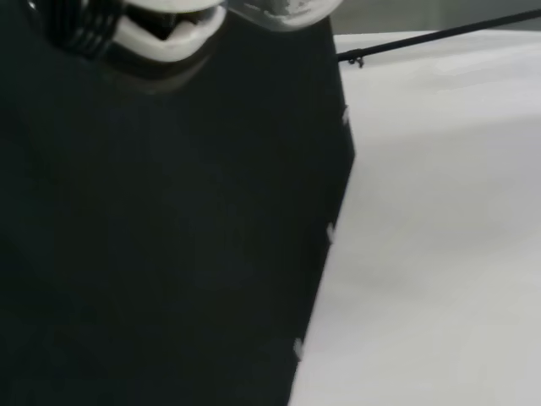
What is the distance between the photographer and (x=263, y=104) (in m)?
0.712

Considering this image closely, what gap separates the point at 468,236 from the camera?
3.184ft

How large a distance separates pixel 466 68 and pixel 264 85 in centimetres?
80.9

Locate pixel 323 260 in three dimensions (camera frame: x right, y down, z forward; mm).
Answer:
(97, 108, 991)

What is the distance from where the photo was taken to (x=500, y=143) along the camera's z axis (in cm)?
111.8

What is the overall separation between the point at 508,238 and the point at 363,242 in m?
0.260

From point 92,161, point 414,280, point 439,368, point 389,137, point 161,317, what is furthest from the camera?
point 389,137

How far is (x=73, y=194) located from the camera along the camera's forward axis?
1.283 ft

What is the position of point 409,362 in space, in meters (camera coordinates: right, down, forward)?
(0.218, 0.253, 0.829)

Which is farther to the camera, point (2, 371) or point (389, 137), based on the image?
point (389, 137)

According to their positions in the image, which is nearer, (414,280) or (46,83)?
(46,83)

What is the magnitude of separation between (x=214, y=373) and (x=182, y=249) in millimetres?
168

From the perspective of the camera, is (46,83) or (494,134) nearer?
(46,83)

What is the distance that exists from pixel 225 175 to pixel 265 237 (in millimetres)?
147

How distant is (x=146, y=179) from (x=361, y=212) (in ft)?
2.192

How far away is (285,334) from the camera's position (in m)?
0.809

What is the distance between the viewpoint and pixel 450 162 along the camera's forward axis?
1.110 meters

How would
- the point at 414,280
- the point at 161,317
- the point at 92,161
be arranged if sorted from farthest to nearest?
the point at 414,280 > the point at 161,317 > the point at 92,161

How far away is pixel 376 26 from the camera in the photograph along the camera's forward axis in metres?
1.741

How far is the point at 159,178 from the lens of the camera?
19.36 inches

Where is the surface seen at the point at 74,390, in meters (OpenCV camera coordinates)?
(-0.151, 0.143, 0.398)

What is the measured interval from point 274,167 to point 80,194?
389 mm

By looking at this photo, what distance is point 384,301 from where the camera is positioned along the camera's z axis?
915 millimetres
